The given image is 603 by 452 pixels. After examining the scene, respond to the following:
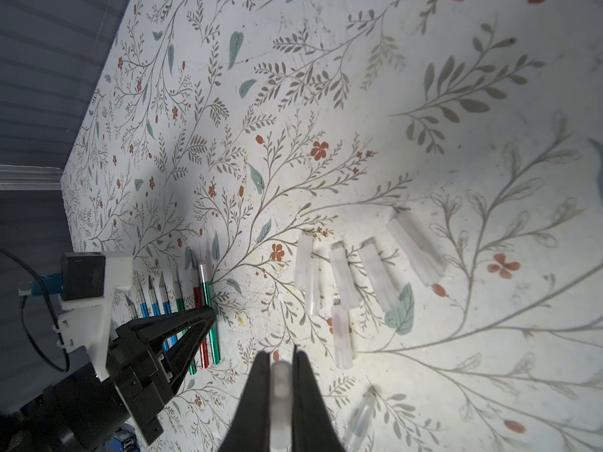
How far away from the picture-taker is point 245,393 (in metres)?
0.072

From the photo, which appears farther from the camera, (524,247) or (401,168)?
(401,168)

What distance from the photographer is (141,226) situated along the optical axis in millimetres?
382

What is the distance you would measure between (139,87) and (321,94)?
1.008ft

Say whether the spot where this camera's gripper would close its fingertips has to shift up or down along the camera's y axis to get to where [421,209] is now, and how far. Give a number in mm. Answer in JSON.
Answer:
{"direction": "up", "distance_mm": 59}

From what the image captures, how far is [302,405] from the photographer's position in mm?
68

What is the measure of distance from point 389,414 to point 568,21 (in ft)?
0.729

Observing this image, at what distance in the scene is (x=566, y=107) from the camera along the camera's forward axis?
12.0 centimetres

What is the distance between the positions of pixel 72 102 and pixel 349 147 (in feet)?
2.152

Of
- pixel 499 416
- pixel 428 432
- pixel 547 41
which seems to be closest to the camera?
pixel 547 41

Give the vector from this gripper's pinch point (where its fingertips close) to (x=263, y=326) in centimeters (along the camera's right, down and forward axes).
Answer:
(-3.2, 4.2, 15.0)

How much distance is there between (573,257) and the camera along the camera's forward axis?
0.409ft

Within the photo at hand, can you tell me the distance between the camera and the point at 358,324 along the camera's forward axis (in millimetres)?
189

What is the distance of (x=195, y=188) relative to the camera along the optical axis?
0.953 feet

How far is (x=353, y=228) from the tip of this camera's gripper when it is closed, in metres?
0.109

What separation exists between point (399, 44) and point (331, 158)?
0.242 ft

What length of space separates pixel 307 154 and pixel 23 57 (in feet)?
1.836

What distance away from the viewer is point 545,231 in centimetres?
12.9

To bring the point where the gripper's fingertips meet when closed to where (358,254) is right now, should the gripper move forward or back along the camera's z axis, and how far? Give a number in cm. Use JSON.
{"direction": "forward", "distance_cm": 8.1}

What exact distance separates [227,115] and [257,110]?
0.138ft

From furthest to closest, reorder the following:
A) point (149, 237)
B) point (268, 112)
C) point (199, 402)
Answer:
point (149, 237), point (199, 402), point (268, 112)

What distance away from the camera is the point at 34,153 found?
1.972 ft

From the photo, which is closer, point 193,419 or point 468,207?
point 468,207

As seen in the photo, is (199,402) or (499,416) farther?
(199,402)

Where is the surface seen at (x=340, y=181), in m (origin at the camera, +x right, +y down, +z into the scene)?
(0.027, -0.030, 0.186)

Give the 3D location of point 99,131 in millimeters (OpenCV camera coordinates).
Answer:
(-383, -167, 451)

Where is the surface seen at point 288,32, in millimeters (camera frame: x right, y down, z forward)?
(-11, -142, 197)
